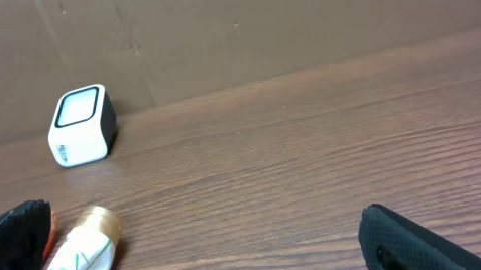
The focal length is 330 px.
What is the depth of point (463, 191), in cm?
29.0
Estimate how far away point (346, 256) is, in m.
0.27
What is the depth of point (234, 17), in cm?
58.9
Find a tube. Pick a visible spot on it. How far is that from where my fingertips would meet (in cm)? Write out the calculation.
Where the fingertips would meet: at (204, 219), depth: about 9.5 cm
Tube: at (81, 263), depth: about 28.5 cm
Forward = object depth - fingertip depth = 28.5 - 9.5 = 19.0 cm
Right of the fingertips: about -10.8 cm
Down from the fingertips: about 10.9 cm
Straight-line distance = sqrt(forward^2 + right^2 + down^2) = sqrt(19.0^2 + (-10.8)^2 + 10.9^2) = 24.4 cm
